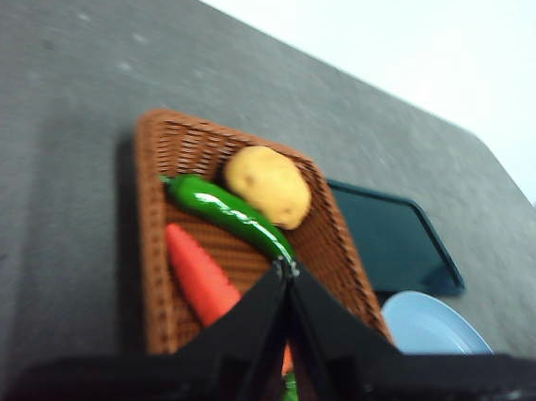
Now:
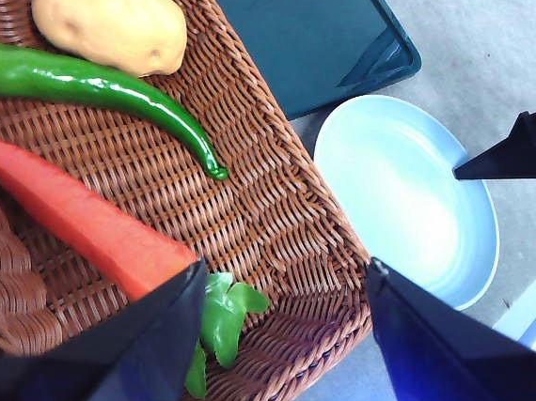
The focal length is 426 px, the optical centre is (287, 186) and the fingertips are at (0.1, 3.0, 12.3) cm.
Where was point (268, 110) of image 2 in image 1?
[354, 270]
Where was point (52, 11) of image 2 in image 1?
[242, 167]
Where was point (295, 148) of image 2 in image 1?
[371, 302]
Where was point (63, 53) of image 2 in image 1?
[232, 194]
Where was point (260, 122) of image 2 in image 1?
[347, 277]
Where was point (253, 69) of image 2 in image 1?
[348, 240]
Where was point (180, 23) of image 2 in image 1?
[307, 197]
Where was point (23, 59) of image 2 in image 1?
[210, 189]
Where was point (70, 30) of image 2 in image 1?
[247, 182]
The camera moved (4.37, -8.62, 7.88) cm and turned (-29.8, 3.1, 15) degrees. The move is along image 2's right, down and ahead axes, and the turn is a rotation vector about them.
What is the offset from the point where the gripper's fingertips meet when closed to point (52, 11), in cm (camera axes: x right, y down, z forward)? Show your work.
Match in image 1: (242, 167)
Lens distortion: small
Without the rotation = (242, 167) rotated by (29.8, -3.1, -15) degrees = (171, -62)
Disparity in x = 171 - 52 = 119 px
Pixels from centre = 171 - 287 = -116 px
Depth = (focal length * move right - pixels from centre * move ahead) / disparity = (426 * 4.37 - (-116) * 7.88) / 119 = (1861.62 - (-914.08)) / 119 = 2775.7 / 119 = 23.3 cm
Right of the camera = (x - centre x) * depth / focal length = (52 - 287) * 23.3 / 426 = -12.9 cm
Down from the camera = (y - centre y) * depth / focal length = (11 - 186) * 23.3 / 426 = -9.6 cm
From the fingertips = (right, down, depth) - fingertips = (-12.9, -9.6, 23.3) - (0.1, 3.0, 12.3) = (-13.0, -12.6, 11.0) cm
Between the fingers? no
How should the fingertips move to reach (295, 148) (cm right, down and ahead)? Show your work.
Match in image 1: (371, 302)
Lens distortion: small
Without the rotation = (371, 302) rotated by (29.8, -3.1, -15) degrees = (345, 55)
Disparity in y = 55 - 148 = -93 px
Pixels from centre = 55 - 186 = -131 px
Depth = (focal length * move down - pixels from centre * move ahead) / disparity = (426 * (-8.62) - (-131) * 7.88) / (-93) = (-3672.12 - (-1032.28)) / (-93) = -2639.84 / (-93) = 28.4 cm
Right of the camera = (x - centre x) * depth / focal length = (295 - 287) * 28.4 / 426 = 0.5 cm
Down from the camera = (y - centre y) * depth / focal length = (148 - 186) * 28.4 / 426 = -2.5 cm
From the fingertips = (right, down, depth) - fingertips = (0.5, -2.5, 28.4) - (0.1, 3.0, 12.3) = (0.4, -5.5, 16.1) cm
Between the fingers? no
